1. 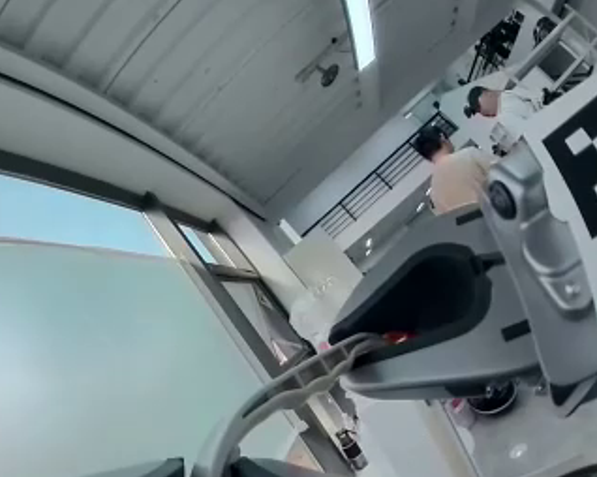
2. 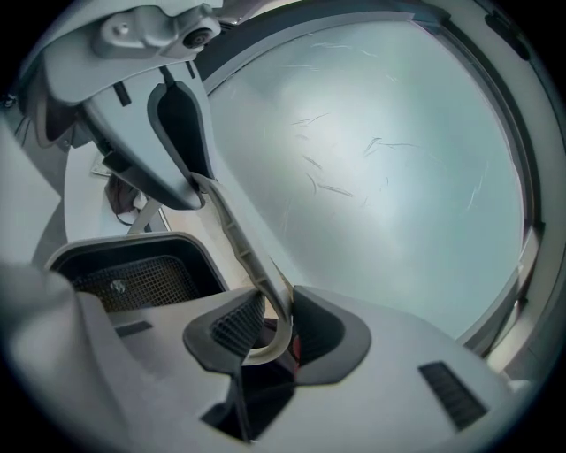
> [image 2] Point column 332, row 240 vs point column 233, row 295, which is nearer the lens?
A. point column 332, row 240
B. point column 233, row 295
B. point column 233, row 295
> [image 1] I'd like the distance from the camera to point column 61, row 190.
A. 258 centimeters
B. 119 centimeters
B. 119 centimeters
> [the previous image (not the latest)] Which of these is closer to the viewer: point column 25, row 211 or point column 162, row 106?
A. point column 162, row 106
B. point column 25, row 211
B. point column 25, row 211
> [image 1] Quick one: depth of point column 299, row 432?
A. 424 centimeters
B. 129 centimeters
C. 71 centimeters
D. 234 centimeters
B. 129 centimeters
